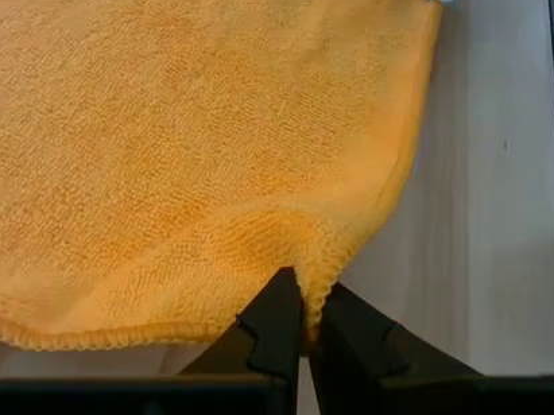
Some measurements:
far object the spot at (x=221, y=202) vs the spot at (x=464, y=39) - The spot at (x=464, y=39).
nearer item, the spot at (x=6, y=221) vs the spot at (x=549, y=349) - The spot at (x=6, y=221).
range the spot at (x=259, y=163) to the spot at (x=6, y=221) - 8.7 cm.
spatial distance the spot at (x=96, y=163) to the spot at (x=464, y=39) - 22.4 cm.
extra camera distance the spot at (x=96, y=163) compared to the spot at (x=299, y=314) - 6.6 cm.
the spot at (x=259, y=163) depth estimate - 16.7 cm.
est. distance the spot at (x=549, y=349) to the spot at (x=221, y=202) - 16.4 cm.
